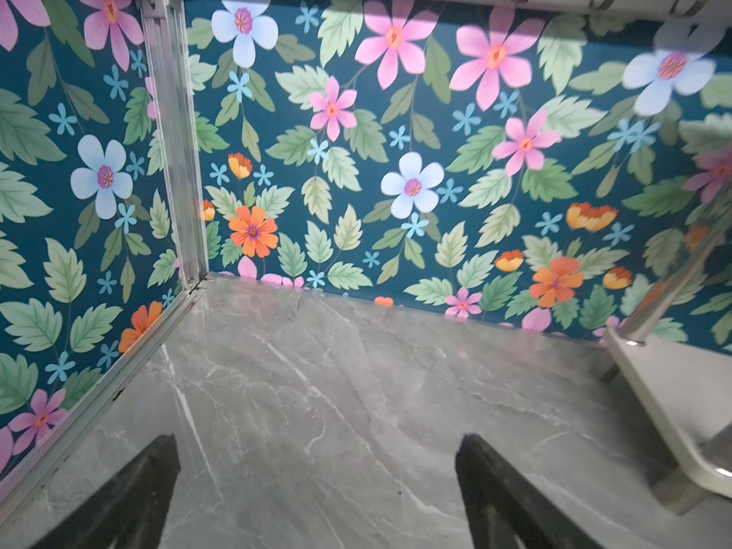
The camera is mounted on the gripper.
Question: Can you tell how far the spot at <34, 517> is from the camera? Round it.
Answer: 20 centimeters

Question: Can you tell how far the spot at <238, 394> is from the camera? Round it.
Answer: 33 centimeters

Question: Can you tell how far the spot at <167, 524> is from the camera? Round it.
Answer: 22 centimeters

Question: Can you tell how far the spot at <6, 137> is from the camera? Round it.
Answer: 23 centimeters

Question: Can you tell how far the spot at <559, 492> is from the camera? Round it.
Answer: 32 centimeters

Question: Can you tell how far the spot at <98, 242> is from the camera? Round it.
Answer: 33 centimeters

